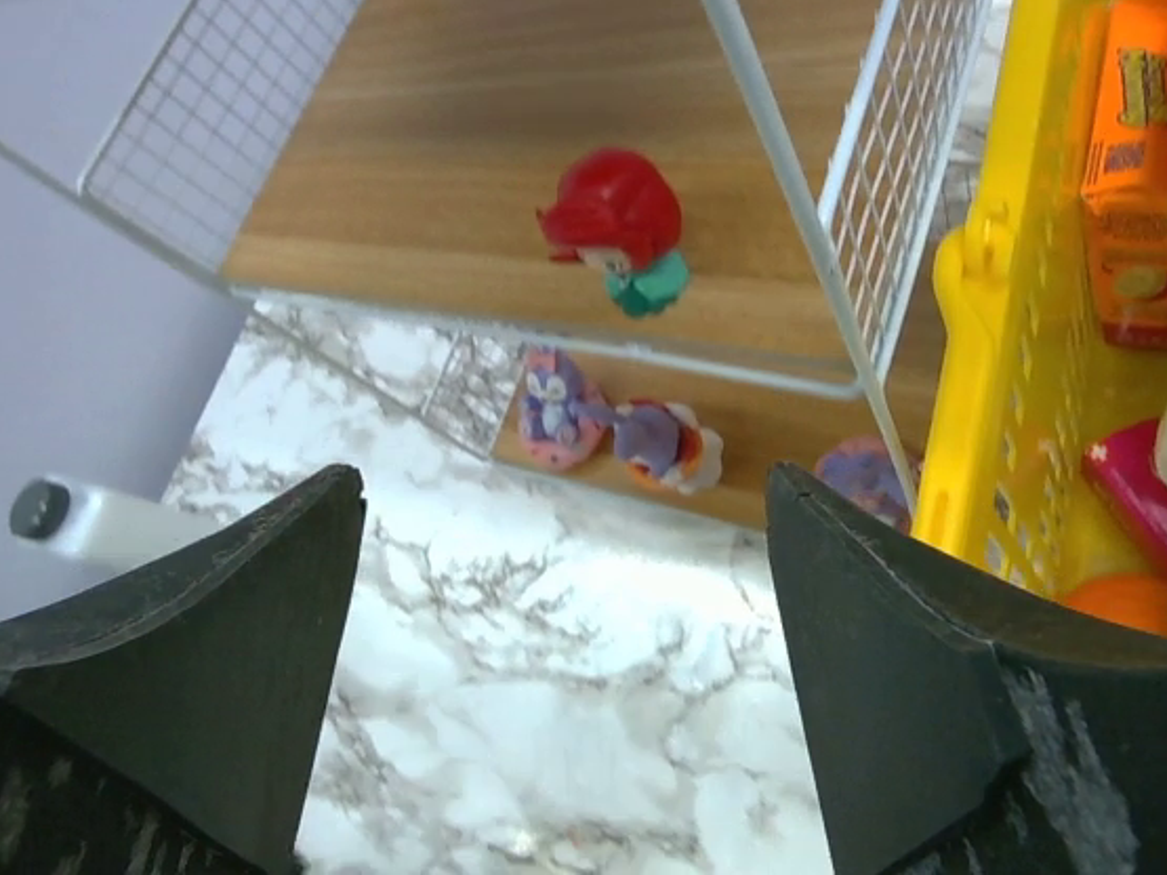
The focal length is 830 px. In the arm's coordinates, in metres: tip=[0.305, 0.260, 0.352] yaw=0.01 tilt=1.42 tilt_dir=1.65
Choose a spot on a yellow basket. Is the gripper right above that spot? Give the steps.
Yellow basket: pixel (1035, 385)
Where the gripper would land: (706, 591)
Gap right in the image: about 0.095 m
Gap up in the image: about 0.074 m
Image right, in the arm's axes = (cos(yaw), sin(yaw)) = (cos(0.01), sin(0.01)) = (1.000, 0.010)
Image up, in the arm's axes = (-sin(yaw), cos(yaw)) = (-0.010, 1.000)
Move = gap right * image right + gap up * image up = 0.095 * (1.000, 0.010) + 0.074 * (-0.010, 1.000) = (0.094, 0.075) m
Target = tip + move = (0.305, 0.260) + (0.094, 0.075) = (0.399, 0.335) m
Length of the move = sqrt(0.094^2 + 0.075^2) = 0.120 m
Lined up (within 0.02 m)? 0.120 >= 0.02, so no
